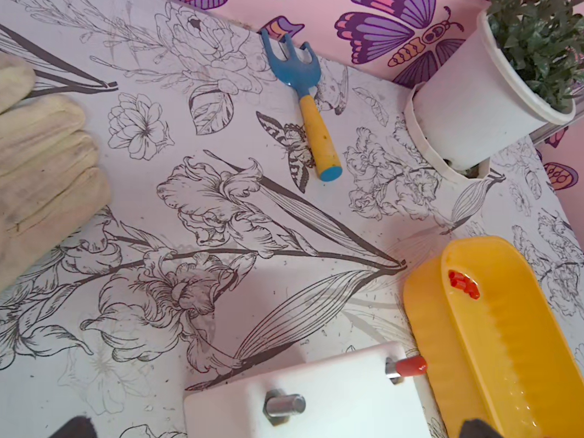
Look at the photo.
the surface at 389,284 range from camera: 40 cm
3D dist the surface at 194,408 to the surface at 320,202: 23 cm
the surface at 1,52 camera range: 29 cm
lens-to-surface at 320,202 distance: 40 cm
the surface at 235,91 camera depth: 40 cm
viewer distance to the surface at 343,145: 46 cm
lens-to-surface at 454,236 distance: 50 cm
